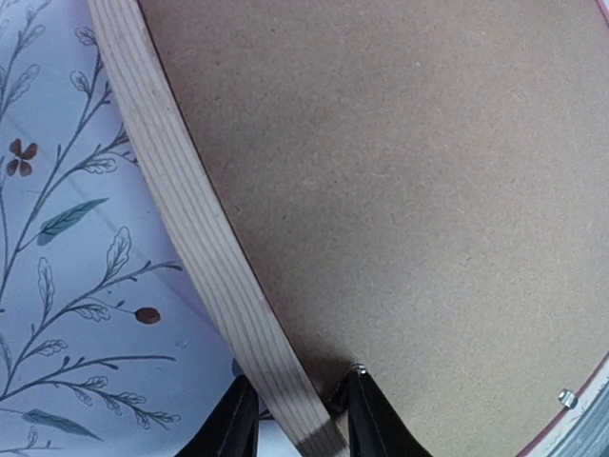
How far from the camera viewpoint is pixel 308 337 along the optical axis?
90 mm

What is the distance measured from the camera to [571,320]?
0.118 meters

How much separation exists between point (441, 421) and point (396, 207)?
8.7cm

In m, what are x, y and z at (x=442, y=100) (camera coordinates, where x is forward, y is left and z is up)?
(0.095, -0.047, 0.041)

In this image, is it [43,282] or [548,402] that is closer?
[43,282]

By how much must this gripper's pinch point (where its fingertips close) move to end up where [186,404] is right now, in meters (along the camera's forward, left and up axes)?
(0.000, 0.040, -0.009)

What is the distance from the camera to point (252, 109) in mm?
83

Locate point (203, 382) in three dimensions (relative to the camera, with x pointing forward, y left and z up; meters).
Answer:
(0.095, 0.032, -0.052)

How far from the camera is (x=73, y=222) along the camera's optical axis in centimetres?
8.4

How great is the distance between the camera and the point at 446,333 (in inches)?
3.92

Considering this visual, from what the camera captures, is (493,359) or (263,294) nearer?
(263,294)

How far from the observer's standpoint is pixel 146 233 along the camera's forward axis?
9.0 cm

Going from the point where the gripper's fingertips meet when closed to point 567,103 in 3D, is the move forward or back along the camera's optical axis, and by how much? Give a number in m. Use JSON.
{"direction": "forward", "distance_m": 0.018}

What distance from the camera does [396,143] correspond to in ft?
0.302

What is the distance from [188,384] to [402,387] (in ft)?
0.235

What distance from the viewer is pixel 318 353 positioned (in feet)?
0.297

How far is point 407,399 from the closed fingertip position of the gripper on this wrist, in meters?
0.039

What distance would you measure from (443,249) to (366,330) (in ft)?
0.116

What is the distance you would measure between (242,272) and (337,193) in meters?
0.034

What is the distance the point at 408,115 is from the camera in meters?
0.092

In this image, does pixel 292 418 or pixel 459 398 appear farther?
pixel 459 398

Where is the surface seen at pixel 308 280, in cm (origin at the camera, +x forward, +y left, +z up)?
(8.9, -0.2, -1.5)

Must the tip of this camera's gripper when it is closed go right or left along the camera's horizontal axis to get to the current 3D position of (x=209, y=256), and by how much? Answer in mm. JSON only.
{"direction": "left", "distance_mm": 22}

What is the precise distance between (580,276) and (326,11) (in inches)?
6.40

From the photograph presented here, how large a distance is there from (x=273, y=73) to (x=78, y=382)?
0.119m
